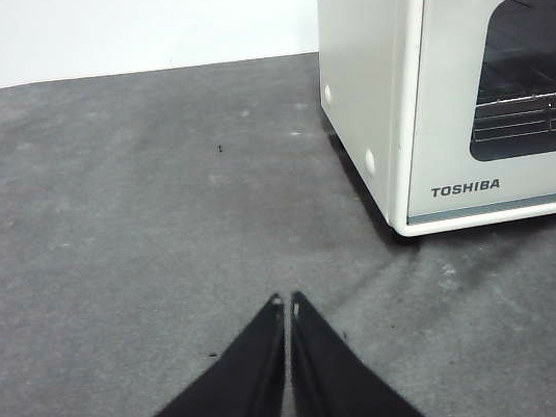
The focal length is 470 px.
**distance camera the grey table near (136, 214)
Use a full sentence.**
The distance from the camera to the grey table near (136, 214) is 37.5 centimetres.

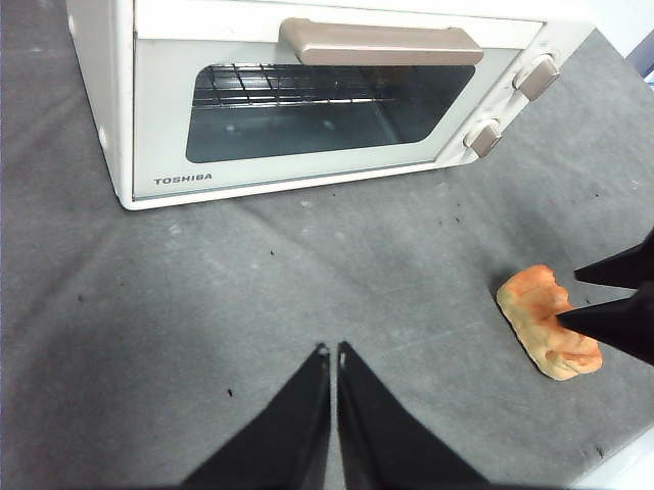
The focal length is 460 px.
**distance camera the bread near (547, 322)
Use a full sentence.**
The distance from the camera to the bread near (547, 322) is 41.2 centimetres.

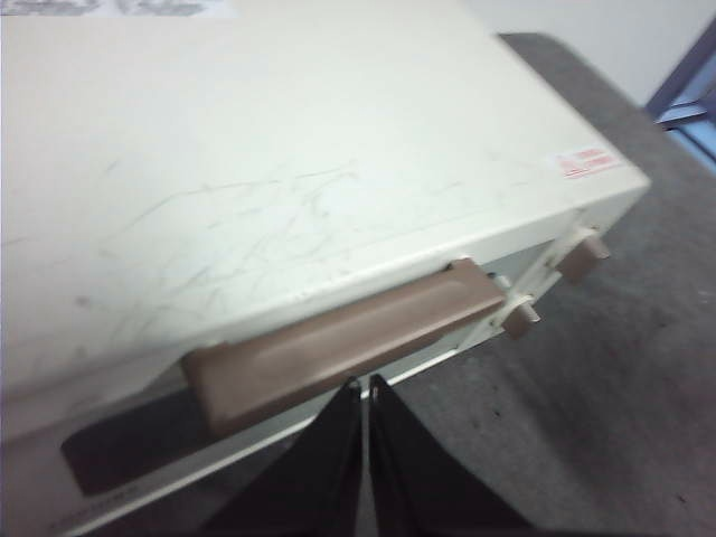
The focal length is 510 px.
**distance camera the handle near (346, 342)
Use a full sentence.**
The distance from the camera to the handle near (346, 342) is 19.1 centimetres.

